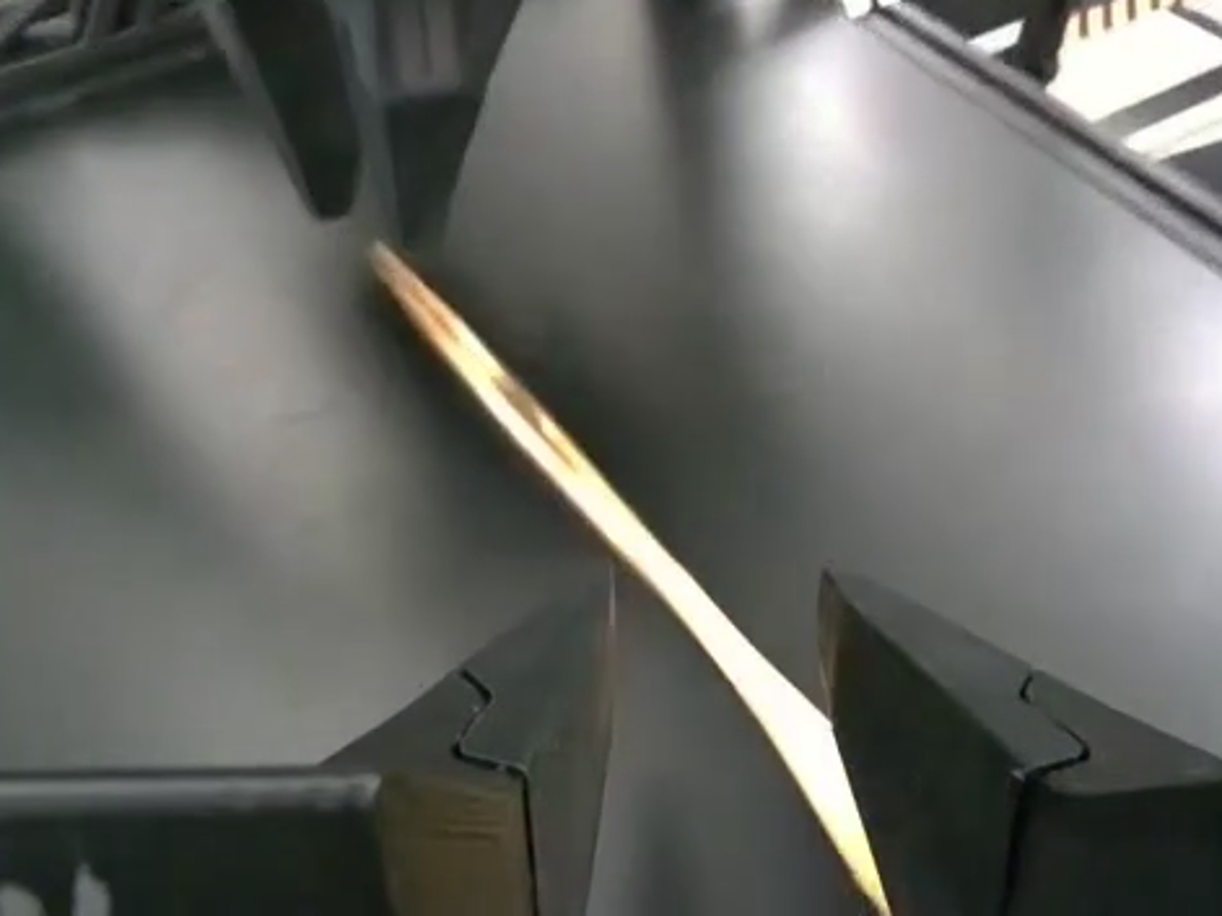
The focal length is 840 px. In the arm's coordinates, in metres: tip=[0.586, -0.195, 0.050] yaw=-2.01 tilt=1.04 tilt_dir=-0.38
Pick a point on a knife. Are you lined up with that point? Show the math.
Knife: at (553, 450)
Spot straight below the gripper: (725, 716)
Error right in the image ≈ -0.032 m
Error up in the image ≈ 0.058 m
Image right, in the arm's axes = (cos(yaw), sin(yaw)) = (cos(-2.01), sin(-2.01)) = (-0.425, -0.905)
Image up, in the arm's axes = (-sin(yaw), cos(yaw)) = (0.905, -0.425)
Move = error right × image right + error up × image up = -0.032 × (-0.425, -0.905) + 0.058 × (0.905, -0.425) = (0.066, 0.004) m
Target = tip + move = (0.586, -0.195) + (0.066, 0.004) = (0.652, -0.191) m
Distance to move = √(0.066² + 0.004²) = 0.066 m
Lined up (within 0.02 m)? 0.066 ≥ 0.02, so no
